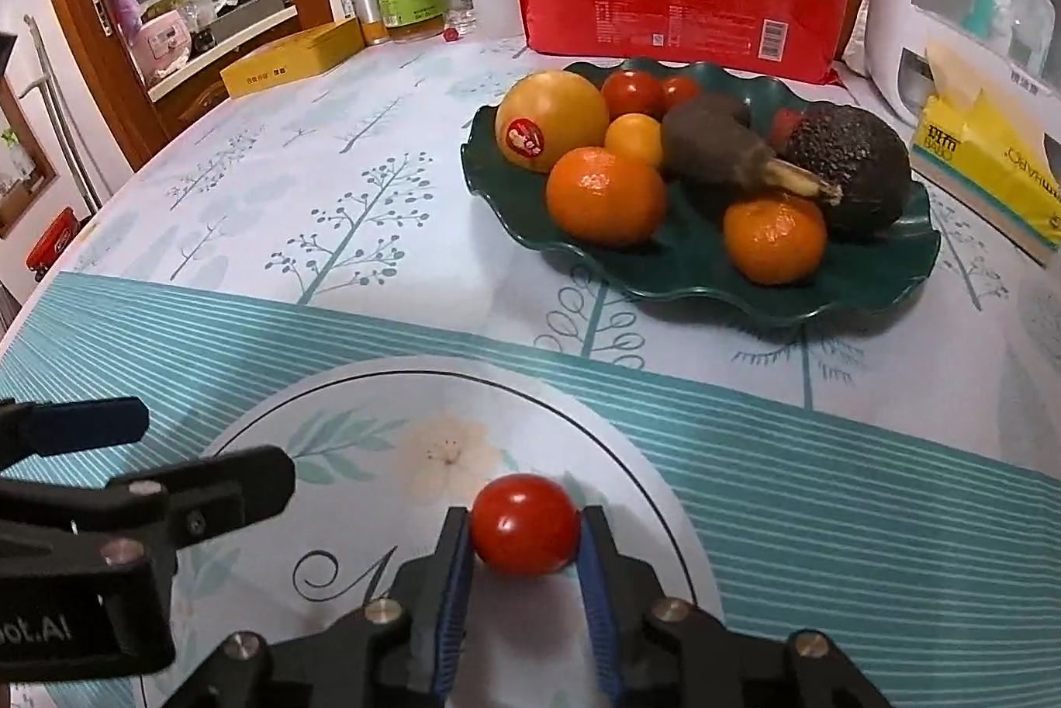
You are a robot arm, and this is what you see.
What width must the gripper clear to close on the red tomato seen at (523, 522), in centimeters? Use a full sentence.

The physical width of the red tomato seen at (523, 522) comes out to 2.7 cm.

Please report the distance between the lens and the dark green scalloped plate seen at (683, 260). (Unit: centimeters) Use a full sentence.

The distance between the lens and the dark green scalloped plate seen at (683, 260) is 17.0 cm.

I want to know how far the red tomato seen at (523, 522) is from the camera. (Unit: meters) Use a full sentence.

In this image, the depth of the red tomato seen at (523, 522) is roughly 0.109 m.

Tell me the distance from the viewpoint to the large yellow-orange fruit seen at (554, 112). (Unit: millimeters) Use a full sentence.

From where the picture was taken, the large yellow-orange fruit seen at (554, 112) is about 182 mm away.

